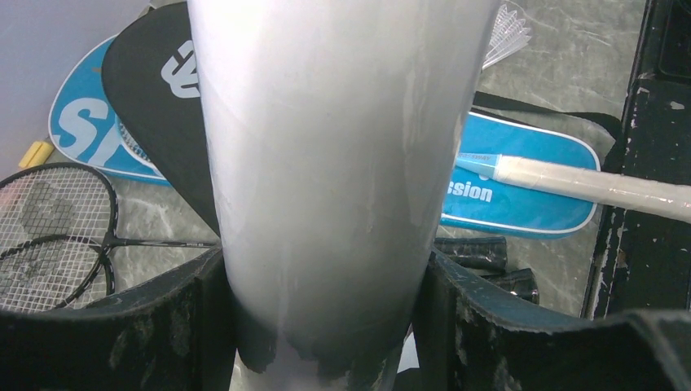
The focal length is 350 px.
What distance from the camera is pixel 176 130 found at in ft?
1.401

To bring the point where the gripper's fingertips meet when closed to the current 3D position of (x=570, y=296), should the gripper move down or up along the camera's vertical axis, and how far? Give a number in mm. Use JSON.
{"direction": "down", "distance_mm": 66}

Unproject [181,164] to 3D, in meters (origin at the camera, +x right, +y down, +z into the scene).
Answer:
(-0.191, -0.038, 0.409)

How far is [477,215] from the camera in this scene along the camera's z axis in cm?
32.3

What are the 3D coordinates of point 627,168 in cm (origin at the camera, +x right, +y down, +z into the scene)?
(26.2, -2.7, 32.2)

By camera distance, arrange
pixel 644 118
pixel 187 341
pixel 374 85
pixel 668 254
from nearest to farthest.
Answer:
pixel 374 85 < pixel 187 341 < pixel 668 254 < pixel 644 118

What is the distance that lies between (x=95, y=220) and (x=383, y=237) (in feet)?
1.512

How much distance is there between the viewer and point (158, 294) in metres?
0.081

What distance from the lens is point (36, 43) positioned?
1.566 feet

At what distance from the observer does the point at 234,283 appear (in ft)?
0.319

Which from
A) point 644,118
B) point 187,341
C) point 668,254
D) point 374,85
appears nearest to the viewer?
point 374,85

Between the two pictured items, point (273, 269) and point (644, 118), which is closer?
point (273, 269)

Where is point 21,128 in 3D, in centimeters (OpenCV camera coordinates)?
(-45.1, -9.7, 48.6)

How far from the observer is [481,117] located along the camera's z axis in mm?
358

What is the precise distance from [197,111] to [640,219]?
1.570 ft

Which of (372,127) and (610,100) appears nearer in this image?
(372,127)

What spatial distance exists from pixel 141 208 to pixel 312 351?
0.409m

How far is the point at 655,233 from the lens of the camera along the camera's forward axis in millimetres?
297

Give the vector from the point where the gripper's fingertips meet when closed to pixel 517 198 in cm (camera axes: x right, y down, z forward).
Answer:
(16.4, -1.7, 16.9)

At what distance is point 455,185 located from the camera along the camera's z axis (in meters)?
0.339

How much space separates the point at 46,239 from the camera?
1.404ft

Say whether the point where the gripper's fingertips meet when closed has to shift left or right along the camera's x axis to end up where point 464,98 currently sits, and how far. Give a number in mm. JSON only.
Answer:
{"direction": "right", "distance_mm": 31}

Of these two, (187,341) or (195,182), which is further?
(195,182)

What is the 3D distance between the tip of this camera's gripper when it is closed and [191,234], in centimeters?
29.9

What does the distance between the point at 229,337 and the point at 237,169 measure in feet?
0.214

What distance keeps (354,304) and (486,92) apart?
1.198ft

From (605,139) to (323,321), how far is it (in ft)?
1.185
